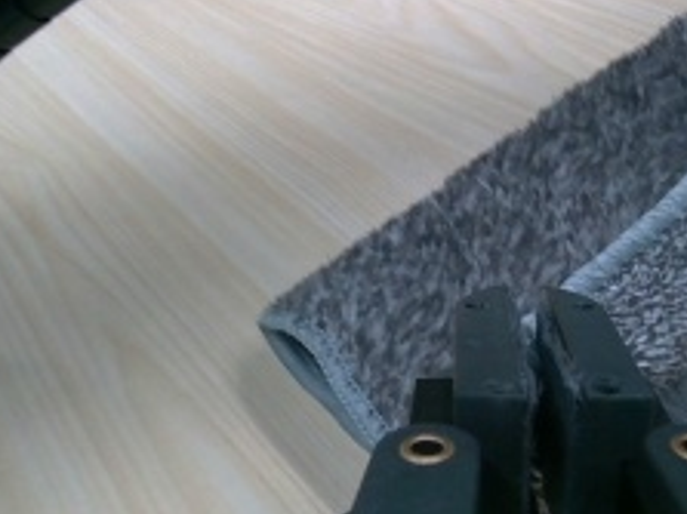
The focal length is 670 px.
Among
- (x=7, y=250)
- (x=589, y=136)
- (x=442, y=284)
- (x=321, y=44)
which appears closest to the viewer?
(x=442, y=284)

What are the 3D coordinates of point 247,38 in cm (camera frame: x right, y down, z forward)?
(-4.0, -9.5, 31.1)

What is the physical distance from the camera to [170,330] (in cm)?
19.7

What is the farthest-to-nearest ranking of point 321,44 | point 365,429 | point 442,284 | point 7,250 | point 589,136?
1. point 321,44
2. point 7,250
3. point 589,136
4. point 442,284
5. point 365,429

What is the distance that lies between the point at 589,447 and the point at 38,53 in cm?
32.5

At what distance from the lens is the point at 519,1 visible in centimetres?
29.7

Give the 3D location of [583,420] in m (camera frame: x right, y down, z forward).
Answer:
(0.027, 0.018, 0.070)

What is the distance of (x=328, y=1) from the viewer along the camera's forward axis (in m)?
0.325

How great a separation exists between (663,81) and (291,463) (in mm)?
179

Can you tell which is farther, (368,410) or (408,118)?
(408,118)

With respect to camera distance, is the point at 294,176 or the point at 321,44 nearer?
the point at 294,176

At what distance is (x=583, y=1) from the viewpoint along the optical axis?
29.0 centimetres

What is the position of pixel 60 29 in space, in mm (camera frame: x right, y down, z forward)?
(-128, -105, 344)

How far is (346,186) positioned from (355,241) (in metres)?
0.027

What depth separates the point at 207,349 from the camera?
0.189 meters

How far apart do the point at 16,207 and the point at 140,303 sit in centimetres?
7.4

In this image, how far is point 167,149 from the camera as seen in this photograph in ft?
0.854

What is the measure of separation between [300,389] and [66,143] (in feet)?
0.509

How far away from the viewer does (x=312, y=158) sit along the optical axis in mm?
242

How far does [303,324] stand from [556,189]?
0.087 meters

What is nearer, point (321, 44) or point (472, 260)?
point (472, 260)

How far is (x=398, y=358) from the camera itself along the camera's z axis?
0.166 m

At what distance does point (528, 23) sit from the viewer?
0.283 metres
